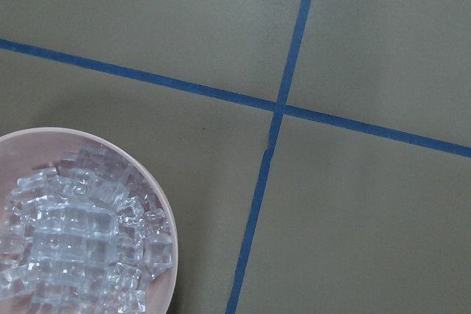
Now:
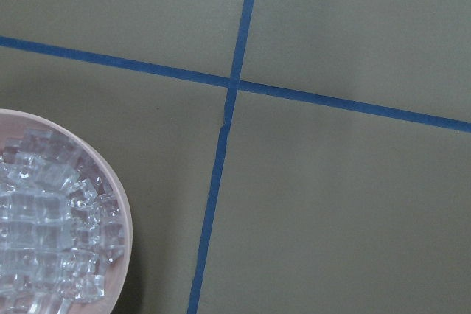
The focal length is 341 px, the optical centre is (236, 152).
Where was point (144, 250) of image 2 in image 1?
[182, 266]
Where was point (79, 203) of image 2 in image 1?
[127, 219]
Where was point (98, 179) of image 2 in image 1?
[146, 197]
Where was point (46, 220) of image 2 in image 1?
[95, 234]
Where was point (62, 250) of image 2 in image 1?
[108, 264]
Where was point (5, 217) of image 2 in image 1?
[57, 228]
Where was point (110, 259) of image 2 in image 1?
[153, 276]
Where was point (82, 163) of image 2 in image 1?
[132, 180]
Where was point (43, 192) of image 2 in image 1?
[93, 206]
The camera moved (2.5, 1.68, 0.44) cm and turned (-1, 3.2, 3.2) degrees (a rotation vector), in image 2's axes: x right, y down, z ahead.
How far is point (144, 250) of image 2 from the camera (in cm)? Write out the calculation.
In image 1: (182, 266)
Lens distortion: small
With the camera's turn undone = (182, 266) rotated by (1, -3.2, -3.2) degrees = (169, 264)
Disparity in x = 169 - 144 = 25 px
Pixels from centre = 169 - 236 = -67 px
Depth = (focal length * move right - pixels from centre * move ahead) / disparity = (341 * 2.5 - (-67) * 0.44) / 25 = (852.5 - (-29.48)) / 25 = 881.98 / 25 = 35.3 cm
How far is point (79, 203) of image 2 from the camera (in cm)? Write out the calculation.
In image 1: (127, 219)
Lens distortion: small
With the camera's turn undone = (127, 219) rotated by (1, -3.2, -3.2) degrees = (110, 221)
Disparity in x = 110 - 79 = 31 px
Pixels from centre = 110 - 236 = -126 px
Depth = (focal length * move right - pixels from centre * move ahead) / disparity = (341 * 2.5 - (-126) * 0.44) / 31 = (852.5 - (-55.44)) / 31 = 907.94 / 31 = 29.3 cm
